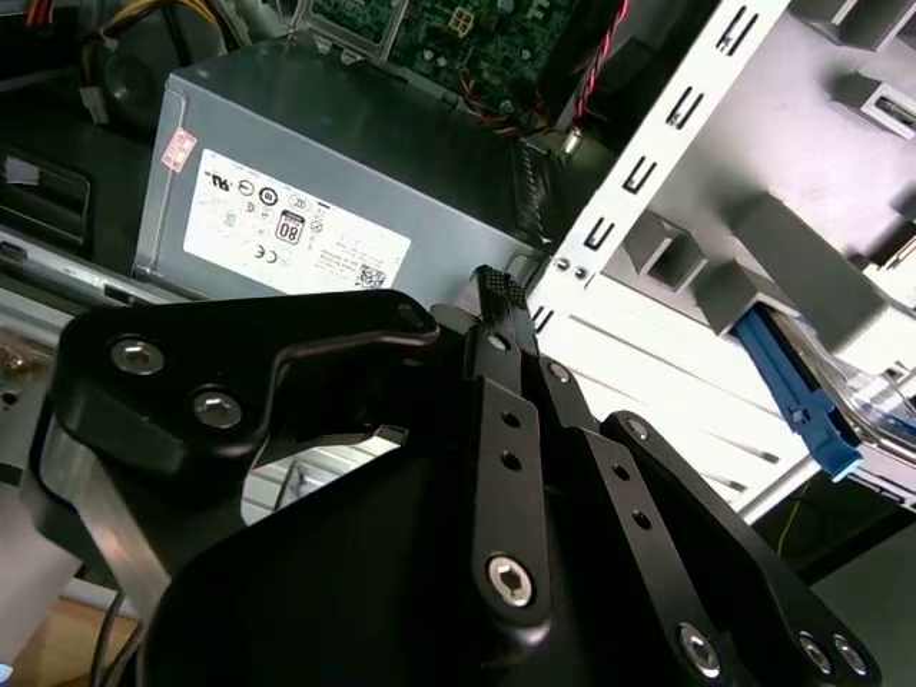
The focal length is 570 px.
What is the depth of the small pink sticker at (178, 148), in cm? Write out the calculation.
Real size ~ 1.5 cm
Edges: (169, 167), (188, 131)
Size in the image = sqrt((188 - 169)**2 + (167 - 131)**2) = 41 px
Distance from the camera = focal length * real size / size in the image = 570 * 1.5 / 41 = 20.9 cm
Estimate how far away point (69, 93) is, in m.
0.320
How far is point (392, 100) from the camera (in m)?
0.270
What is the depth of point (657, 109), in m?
0.163
